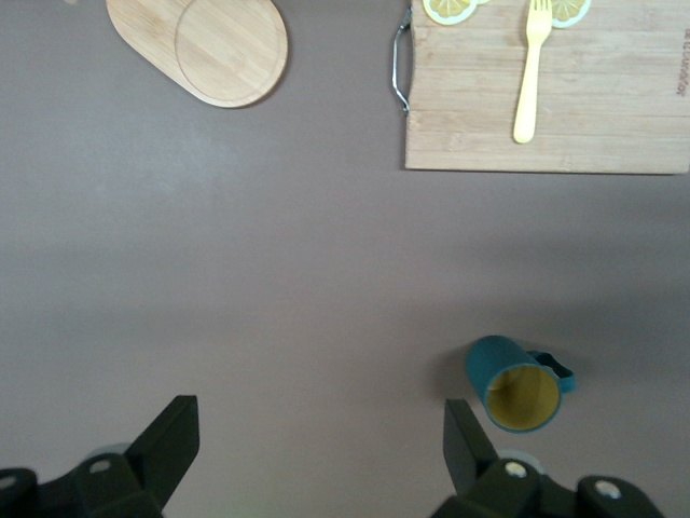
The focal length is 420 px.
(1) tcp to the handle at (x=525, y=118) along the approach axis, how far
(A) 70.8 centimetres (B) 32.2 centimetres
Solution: B
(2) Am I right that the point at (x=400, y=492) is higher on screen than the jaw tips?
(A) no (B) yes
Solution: A
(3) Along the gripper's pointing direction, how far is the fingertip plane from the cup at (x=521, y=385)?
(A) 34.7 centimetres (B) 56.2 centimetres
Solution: A
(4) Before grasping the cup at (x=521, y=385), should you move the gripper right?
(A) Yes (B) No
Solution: A
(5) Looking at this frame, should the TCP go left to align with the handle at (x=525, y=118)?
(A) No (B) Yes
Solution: A
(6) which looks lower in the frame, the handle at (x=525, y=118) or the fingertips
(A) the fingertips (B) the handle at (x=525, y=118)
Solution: A
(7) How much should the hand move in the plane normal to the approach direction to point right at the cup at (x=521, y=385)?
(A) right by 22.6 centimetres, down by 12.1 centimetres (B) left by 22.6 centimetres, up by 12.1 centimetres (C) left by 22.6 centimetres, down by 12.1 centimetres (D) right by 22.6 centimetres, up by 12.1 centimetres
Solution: A
